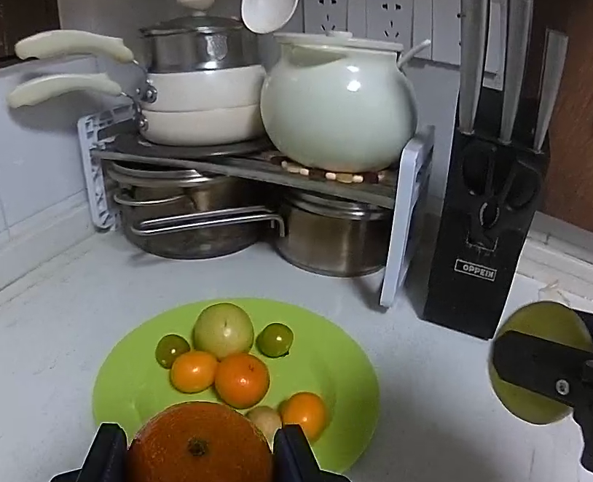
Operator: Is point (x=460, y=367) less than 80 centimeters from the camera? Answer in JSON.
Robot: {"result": true}
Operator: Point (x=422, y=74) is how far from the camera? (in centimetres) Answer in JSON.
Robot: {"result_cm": 53.3}
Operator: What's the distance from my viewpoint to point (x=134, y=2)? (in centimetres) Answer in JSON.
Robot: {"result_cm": 51.6}
